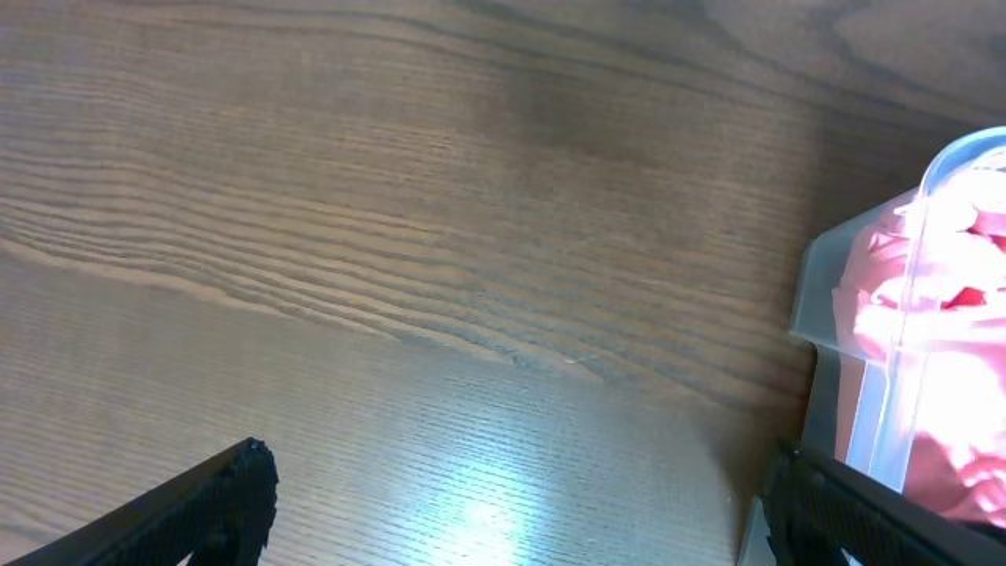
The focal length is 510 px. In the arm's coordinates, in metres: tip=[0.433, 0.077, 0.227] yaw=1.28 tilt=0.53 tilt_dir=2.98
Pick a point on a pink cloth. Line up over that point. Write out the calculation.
Pink cloth: pixel (954, 481)
Going straight down, the gripper lands at: (532, 360)
Offset right in the image ≈ 0.185 m
Offset up in the image ≈ -0.043 m
Image right, in the arm's axes = (cos(yaw), sin(yaw)) = (cos(1.28), sin(1.28)) = (0.287, 0.958)
Image up, in the arm's axes = (-sin(yaw), cos(yaw)) = (-0.958, 0.287)
Move = offset right × image right + offset up × image up = 0.185 × (0.287, 0.958) + (-0.043) × (-0.958, 0.287) = (0.094, 0.165) m
Target = tip + move = (0.433, 0.077) + (0.094, 0.165) = (0.527, 0.242) m
Length of the move = √(0.094² + 0.165²) = 0.190 m
Lined up to begin with (within 0.02 m)? 0.190 ≥ 0.02, so no
